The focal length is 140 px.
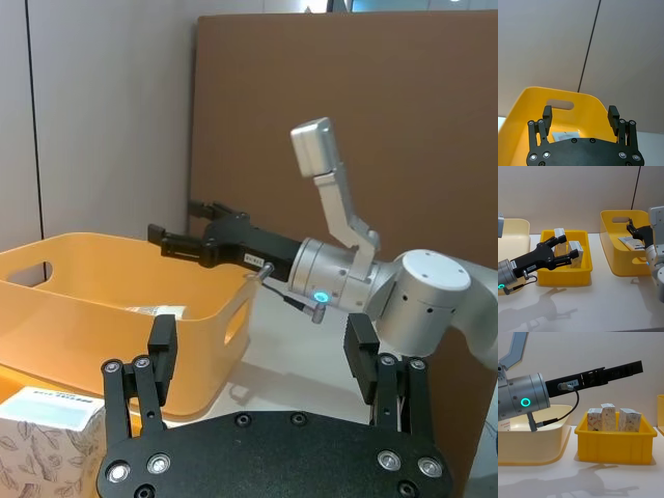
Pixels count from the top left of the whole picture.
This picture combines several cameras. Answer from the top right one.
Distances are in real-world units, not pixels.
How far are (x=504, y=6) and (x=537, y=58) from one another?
0.137 m

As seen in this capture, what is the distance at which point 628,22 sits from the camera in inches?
13.94

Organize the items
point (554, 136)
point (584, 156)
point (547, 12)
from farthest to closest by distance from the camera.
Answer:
point (554, 136)
point (547, 12)
point (584, 156)

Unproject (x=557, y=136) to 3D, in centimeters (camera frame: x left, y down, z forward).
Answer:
(6.4, 14.6, 36.6)

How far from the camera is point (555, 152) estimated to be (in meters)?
0.110

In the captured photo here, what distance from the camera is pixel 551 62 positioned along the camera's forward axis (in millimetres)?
358

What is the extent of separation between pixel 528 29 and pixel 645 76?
1.147 feet

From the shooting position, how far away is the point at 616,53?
1.244 feet

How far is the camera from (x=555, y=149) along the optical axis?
0.112 meters

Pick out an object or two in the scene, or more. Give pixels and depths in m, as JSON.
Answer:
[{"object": "large yellow bin", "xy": [564, 96], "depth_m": 0.381}]

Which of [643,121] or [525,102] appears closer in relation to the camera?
[525,102]

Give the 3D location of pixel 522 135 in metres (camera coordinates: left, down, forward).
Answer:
(0.151, 0.136, 0.340)

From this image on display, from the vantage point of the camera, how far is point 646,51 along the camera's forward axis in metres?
0.390

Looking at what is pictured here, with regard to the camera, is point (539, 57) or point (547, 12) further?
point (539, 57)

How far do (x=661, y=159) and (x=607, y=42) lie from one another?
0.361m

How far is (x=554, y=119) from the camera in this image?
1.311ft

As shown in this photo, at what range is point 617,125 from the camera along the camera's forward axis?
0.147 m

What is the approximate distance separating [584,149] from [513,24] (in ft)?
1.050
